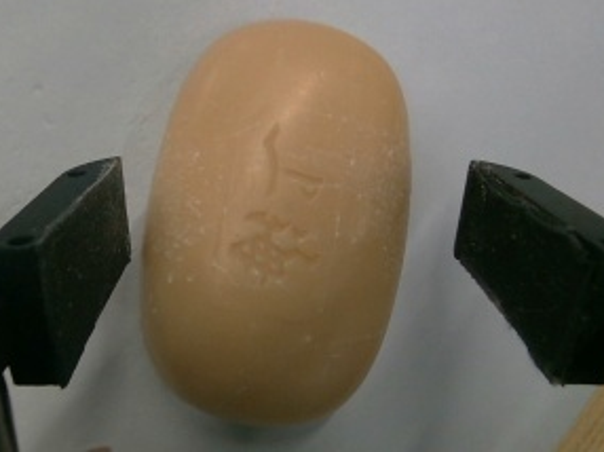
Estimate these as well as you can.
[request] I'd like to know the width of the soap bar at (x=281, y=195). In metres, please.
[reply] 0.053 metres
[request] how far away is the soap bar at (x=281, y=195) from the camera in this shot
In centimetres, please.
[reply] 9.5 centimetres
